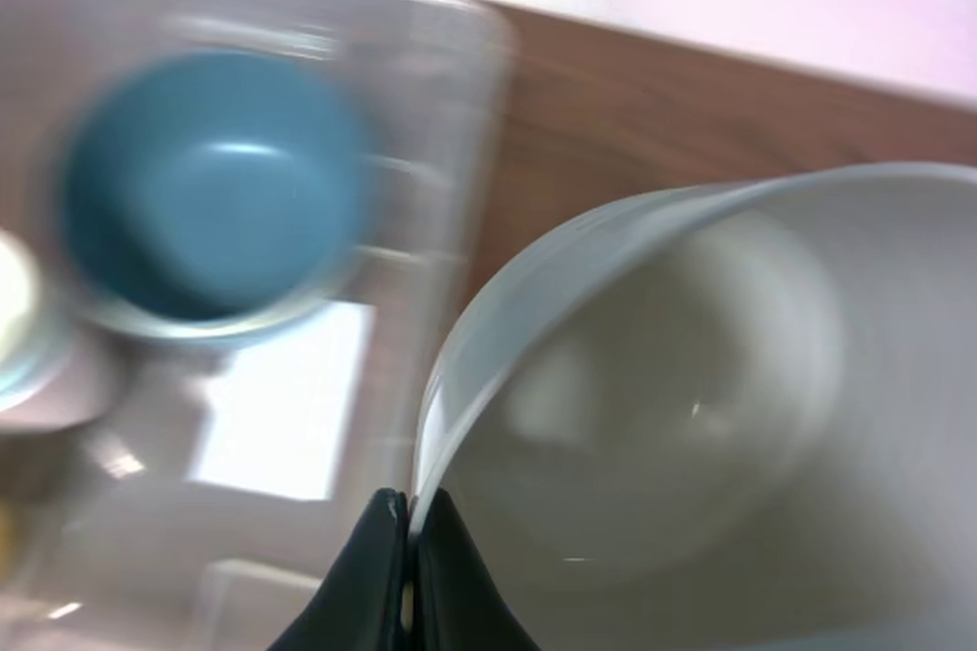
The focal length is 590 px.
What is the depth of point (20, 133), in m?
0.426
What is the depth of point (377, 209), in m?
0.411
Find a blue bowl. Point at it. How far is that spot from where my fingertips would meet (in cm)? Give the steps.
Where the fingertips would meet: at (403, 538), depth: about 9.5 cm
Blue bowl: at (214, 187), depth: about 37.0 cm
Ahead = object depth - fingertip depth = 37.0 - 9.5 = 27.5 cm
Right of the fingertips: about -11.9 cm
Down from the fingertips: about -11.9 cm
Total distance = sqrt(ahead^2 + right^2 + down^2) = sqrt(27.5^2 + (-11.9)^2 + (-11.9)^2) = 32.2 cm
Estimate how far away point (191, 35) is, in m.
0.467
